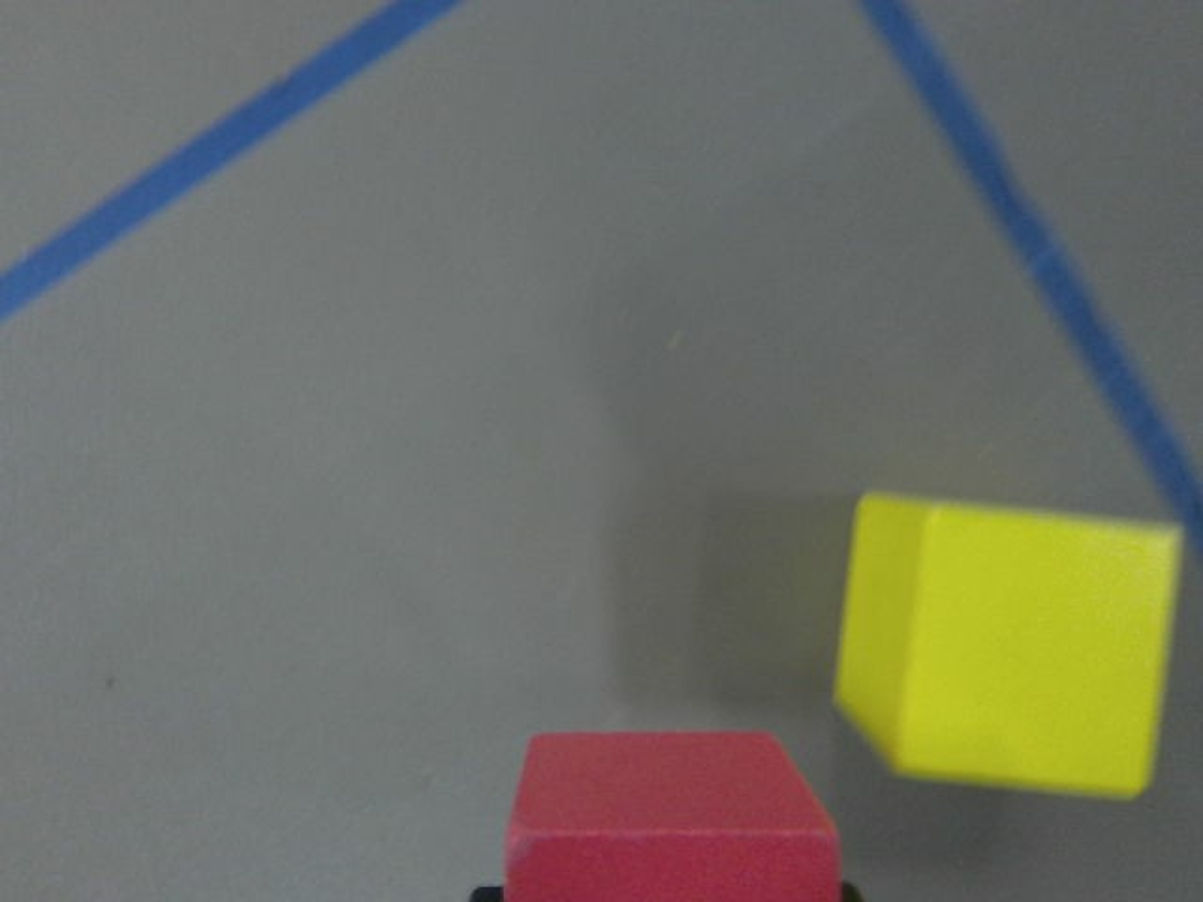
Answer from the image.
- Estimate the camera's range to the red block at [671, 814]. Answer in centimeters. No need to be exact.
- Its depth is about 14 cm.
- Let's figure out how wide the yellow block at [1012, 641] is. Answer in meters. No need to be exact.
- About 0.07 m across.
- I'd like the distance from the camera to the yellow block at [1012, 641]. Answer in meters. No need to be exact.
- The depth is 0.17 m.
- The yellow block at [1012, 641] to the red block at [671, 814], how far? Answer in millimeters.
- That's roughly 77 mm.
